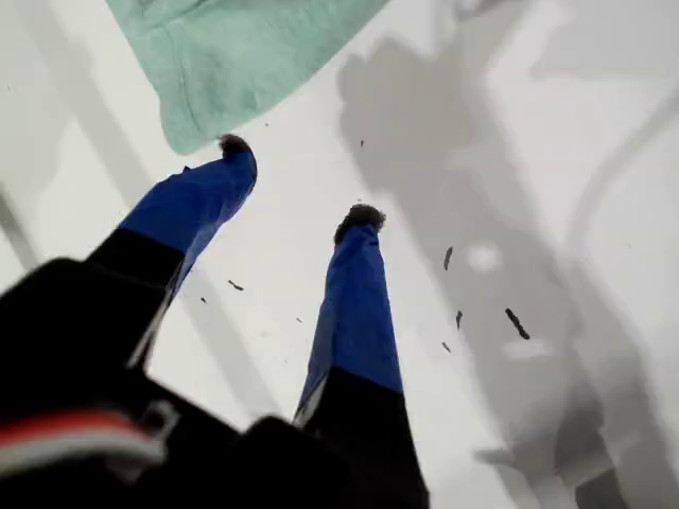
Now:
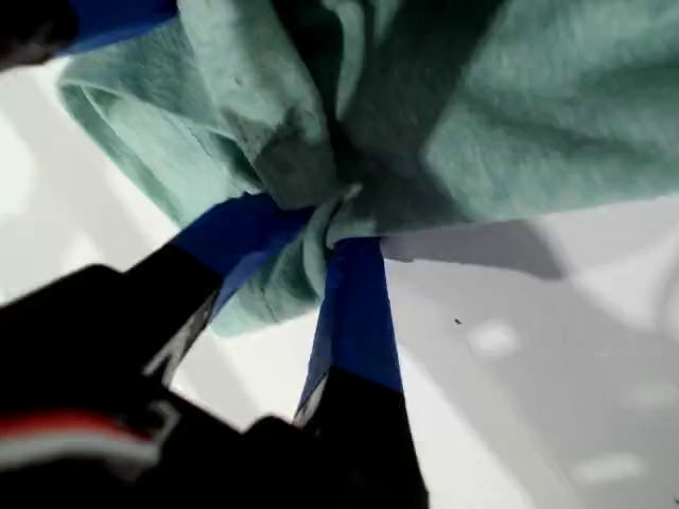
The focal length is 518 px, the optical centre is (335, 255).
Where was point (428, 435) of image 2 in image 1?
[292, 212]
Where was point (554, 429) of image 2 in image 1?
[351, 185]
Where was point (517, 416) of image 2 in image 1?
[334, 180]
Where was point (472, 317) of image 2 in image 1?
[309, 120]
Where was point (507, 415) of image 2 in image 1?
[329, 181]
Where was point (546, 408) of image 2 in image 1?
[346, 170]
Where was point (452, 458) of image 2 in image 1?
[305, 225]
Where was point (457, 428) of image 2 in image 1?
[306, 200]
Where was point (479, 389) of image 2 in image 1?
[315, 168]
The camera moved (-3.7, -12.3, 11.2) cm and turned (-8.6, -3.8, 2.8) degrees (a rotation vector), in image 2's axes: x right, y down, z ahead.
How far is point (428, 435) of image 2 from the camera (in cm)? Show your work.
In image 1: (292, 212)
Lens distortion: small
Corrected for the turn = (292, 212) rotated by (8.6, 3.8, -2.8) degrees = (322, 134)
Disparity in y = 134 - 435 = -301 px
Pixels from centre = 134 - 255 = -121 px
Depth = (focal length * move down - pixels from centre * move ahead) / disparity = (518 * (-12.3) - (-121) * 11.2) / (-301) = (-6371.4 - (-1355.2)) / (-301) = -5016.2 / (-301) = 16.7 cm
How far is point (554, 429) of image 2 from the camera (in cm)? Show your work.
In image 1: (351, 185)
Lens distortion: small
Corrected for the turn = (351, 185) rotated by (8.6, 3.8, -2.8) degrees = (381, 102)
Disparity in y = 102 - 429 = -327 px
Pixels from centre = 102 - 255 = -153 px
Depth = (focal length * move down - pixels from centre * move ahead) / disparity = (518 * (-12.3) - (-153) * 11.2) / (-327) = (-6371.4 - (-1713.6)) / (-327) = -4657.8 / (-327) = 14.2 cm
